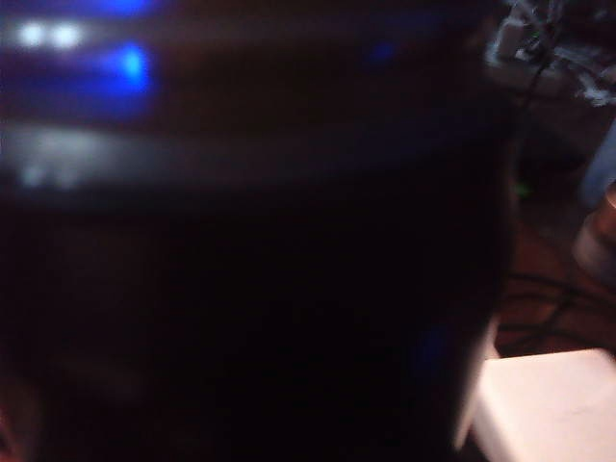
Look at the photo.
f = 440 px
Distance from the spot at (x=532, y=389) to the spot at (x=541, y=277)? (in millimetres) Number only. 122
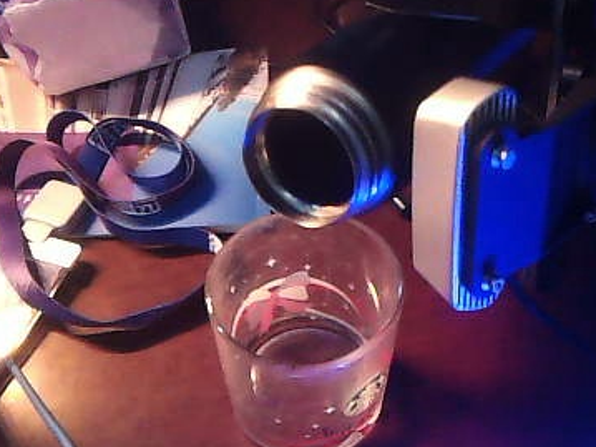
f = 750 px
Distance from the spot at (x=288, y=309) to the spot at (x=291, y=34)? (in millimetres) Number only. 260
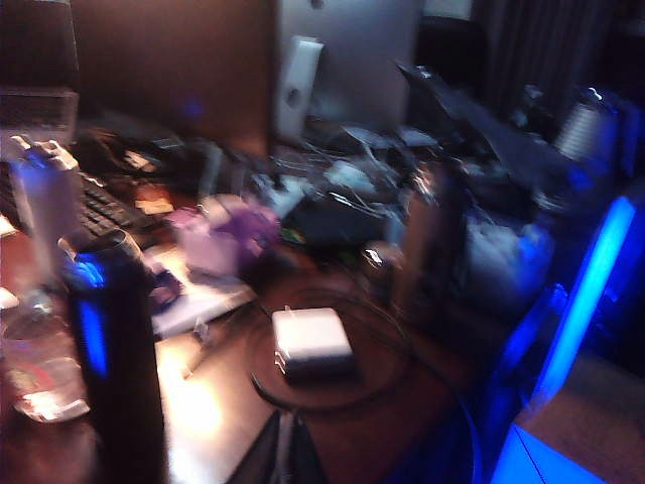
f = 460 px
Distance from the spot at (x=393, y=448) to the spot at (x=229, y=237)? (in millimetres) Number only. 350
